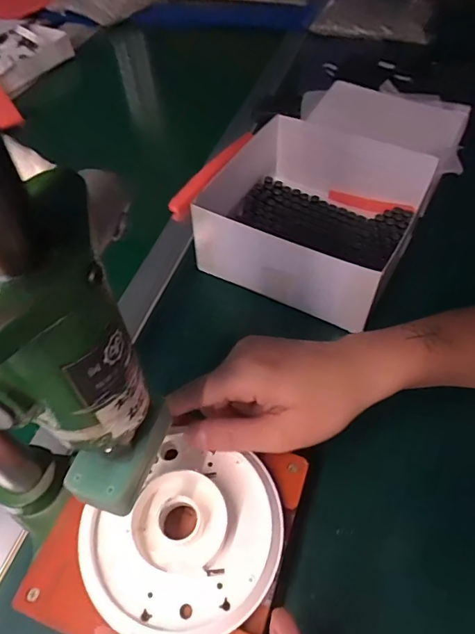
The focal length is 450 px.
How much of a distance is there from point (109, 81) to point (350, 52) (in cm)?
67.0

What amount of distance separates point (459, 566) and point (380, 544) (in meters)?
0.059

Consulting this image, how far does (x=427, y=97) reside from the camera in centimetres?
67.6

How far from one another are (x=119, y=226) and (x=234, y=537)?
0.206 meters

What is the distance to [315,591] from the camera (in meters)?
0.336

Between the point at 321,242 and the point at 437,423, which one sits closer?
the point at 437,423

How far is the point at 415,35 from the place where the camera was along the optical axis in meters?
0.968

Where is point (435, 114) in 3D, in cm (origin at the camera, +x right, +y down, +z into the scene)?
(30.3, -31.0, 68.7)

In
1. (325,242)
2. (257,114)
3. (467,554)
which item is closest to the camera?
(467,554)

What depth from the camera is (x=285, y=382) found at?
285mm

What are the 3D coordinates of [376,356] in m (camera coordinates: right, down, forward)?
(0.098, 0.028, 0.318)

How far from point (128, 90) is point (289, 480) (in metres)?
1.342

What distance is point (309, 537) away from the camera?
349 mm

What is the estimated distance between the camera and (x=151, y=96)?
1371mm

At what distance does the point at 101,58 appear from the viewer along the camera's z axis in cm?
111.1

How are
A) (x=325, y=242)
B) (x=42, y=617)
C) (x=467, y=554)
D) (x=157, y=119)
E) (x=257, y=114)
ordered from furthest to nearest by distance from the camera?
(x=157, y=119), (x=257, y=114), (x=325, y=242), (x=467, y=554), (x=42, y=617)

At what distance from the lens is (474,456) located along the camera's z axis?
37.3 cm

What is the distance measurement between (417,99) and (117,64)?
2.924ft

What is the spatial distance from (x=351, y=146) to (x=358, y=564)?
17.09 inches

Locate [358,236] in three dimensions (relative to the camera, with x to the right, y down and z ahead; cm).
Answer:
(14.2, -9.5, 52.7)

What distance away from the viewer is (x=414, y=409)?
380 mm

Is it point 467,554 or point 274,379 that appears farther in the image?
point 467,554

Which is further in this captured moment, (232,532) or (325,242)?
(325,242)
